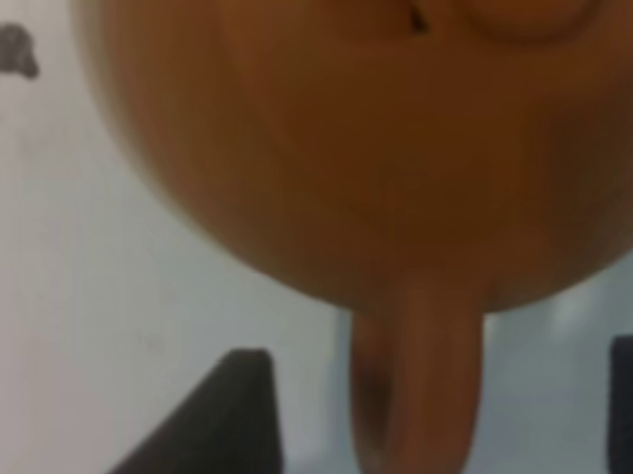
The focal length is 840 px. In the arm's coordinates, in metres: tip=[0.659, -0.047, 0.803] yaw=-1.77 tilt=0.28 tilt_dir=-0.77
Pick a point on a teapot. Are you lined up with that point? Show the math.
Teapot: at (422, 68)
Going straight down, the gripper lands at: (426, 374)
Offset right in the picture ~ -0.007 m
Offset up in the picture ~ 0.045 m
Picture right, in the arm's axes = (cos(yaw), sin(yaw)) = (cos(-1.77), sin(-1.77)) = (-0.198, -0.980)
Picture up, in the arm's axes = (-sin(yaw), cos(yaw)) = (0.980, -0.198)
Move = offset right * picture right + offset up * picture up = -0.007 * (-0.198, -0.980) + 0.045 * (0.980, -0.198) = (0.045, -0.002) m
Goal = tip + move = (0.659, -0.047) + (0.045, -0.002) = (0.704, -0.049) m
Distance to move = sqrt(0.045**2 + (-0.002)**2) = 0.045 m
Lined up (within 0.02 m)? 0.045 >= 0.02, so no
